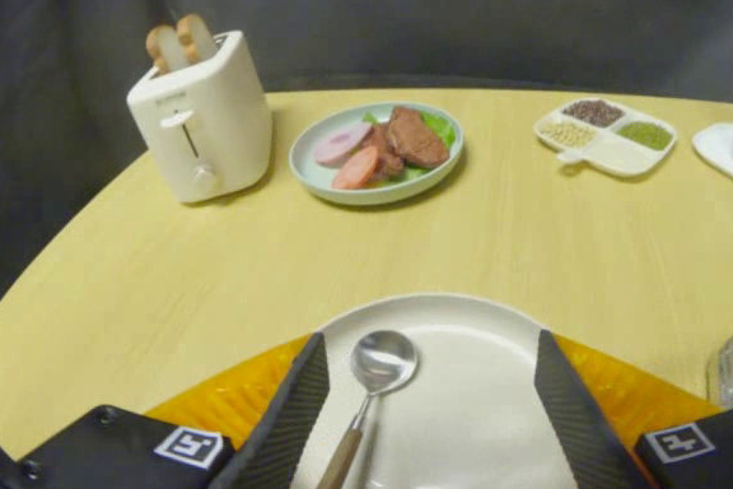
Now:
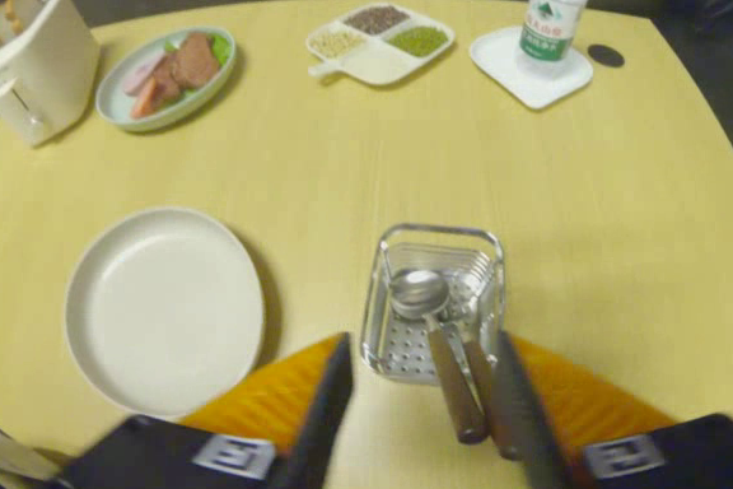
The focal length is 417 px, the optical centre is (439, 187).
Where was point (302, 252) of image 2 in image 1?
[606, 348]
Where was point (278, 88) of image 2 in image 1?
[516, 175]
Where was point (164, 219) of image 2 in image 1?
[430, 308]
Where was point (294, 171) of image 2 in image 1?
[572, 260]
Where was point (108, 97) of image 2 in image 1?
[300, 162]
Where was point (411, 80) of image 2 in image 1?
[654, 172]
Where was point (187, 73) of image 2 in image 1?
[411, 147]
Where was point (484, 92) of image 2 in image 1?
[719, 183]
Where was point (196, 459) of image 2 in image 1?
on the gripper
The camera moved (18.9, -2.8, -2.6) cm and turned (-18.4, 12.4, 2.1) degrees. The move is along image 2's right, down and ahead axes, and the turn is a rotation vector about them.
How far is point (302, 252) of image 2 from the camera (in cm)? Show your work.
Match in image 1: (606, 348)
Lens distortion: too large to triangulate
Estimated depth: about 35.9 cm
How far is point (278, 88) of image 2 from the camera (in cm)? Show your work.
Match in image 1: (516, 175)
Lens distortion: too large to triangulate
Estimated depth: about 48.6 cm
